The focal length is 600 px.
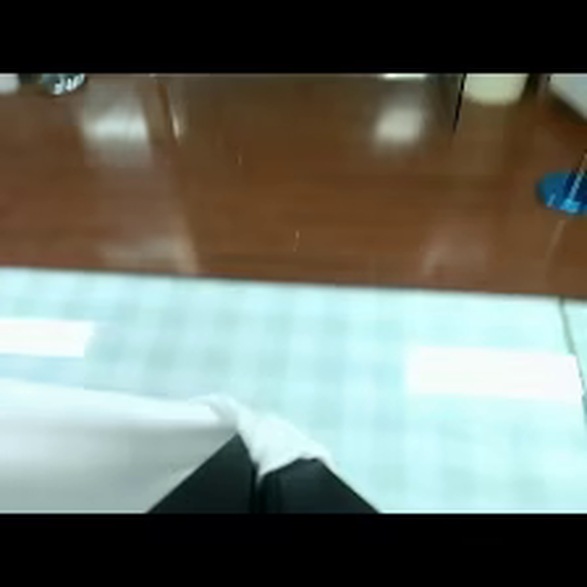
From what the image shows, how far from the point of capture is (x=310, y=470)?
0.157m

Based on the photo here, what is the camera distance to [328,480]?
147 mm
